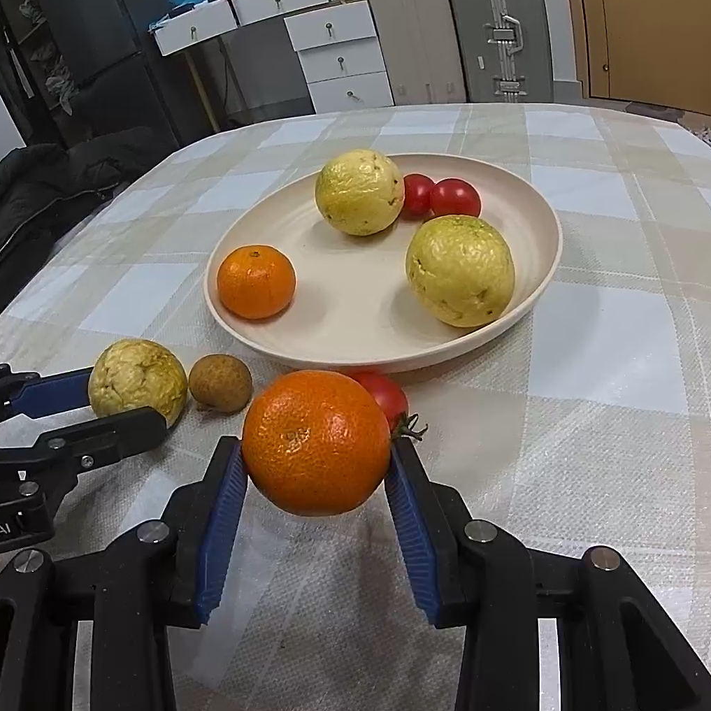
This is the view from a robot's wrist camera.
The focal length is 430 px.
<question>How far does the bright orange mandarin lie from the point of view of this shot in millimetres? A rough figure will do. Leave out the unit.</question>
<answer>109</answer>
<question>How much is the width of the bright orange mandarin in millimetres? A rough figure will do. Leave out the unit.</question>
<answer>41</answer>
